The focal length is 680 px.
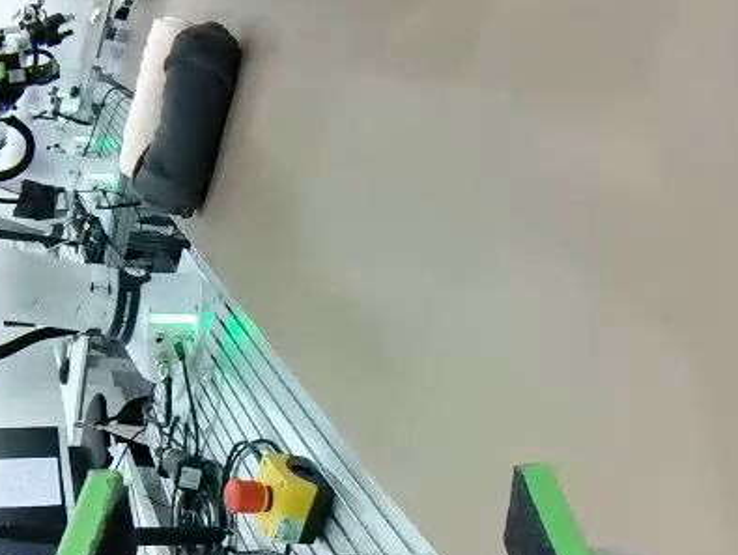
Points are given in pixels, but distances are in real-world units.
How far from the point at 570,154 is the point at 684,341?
105 millimetres

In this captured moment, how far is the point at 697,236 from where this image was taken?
9.35 inches

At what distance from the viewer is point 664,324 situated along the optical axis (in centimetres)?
24.5

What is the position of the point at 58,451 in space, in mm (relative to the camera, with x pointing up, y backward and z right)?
(-366, -1305, -658)

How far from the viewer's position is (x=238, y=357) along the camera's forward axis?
94.7 centimetres

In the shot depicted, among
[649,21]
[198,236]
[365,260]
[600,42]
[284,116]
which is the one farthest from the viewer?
[198,236]

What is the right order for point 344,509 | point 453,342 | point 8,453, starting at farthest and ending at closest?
point 8,453 → point 344,509 → point 453,342

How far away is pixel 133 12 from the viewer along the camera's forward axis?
8.548 ft

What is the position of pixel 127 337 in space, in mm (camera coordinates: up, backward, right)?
(-96, -1065, -396)

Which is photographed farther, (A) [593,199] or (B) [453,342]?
(B) [453,342]

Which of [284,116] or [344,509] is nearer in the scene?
[284,116]

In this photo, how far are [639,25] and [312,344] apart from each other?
1.004ft

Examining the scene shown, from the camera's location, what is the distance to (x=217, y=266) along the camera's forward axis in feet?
2.199

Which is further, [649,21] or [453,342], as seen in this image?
[453,342]

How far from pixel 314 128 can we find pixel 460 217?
0.210 metres

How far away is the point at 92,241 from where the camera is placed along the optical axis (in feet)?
7.179

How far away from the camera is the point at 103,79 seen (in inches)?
117.12

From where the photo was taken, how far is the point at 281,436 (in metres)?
0.807

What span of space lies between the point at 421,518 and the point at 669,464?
0.157 metres

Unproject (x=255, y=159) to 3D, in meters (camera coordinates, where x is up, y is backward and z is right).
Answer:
(0.111, -0.626, -0.106)

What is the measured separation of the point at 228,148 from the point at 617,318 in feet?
1.688

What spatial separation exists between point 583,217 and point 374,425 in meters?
0.184

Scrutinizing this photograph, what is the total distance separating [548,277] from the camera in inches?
11.87
